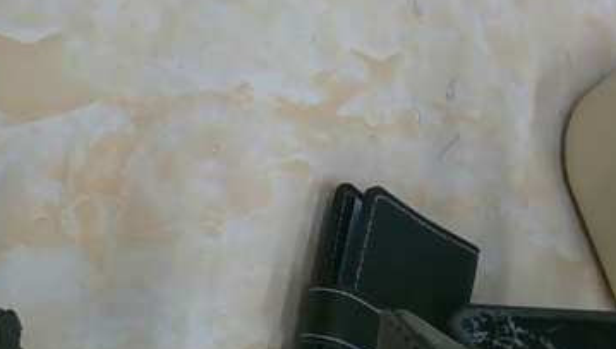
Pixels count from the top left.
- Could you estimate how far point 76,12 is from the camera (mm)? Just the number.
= 234
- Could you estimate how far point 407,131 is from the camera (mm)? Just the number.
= 319
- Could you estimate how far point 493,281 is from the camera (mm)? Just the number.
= 341
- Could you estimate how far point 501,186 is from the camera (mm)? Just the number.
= 353
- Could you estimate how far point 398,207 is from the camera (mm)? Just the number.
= 287
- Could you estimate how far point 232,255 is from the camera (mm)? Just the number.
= 258
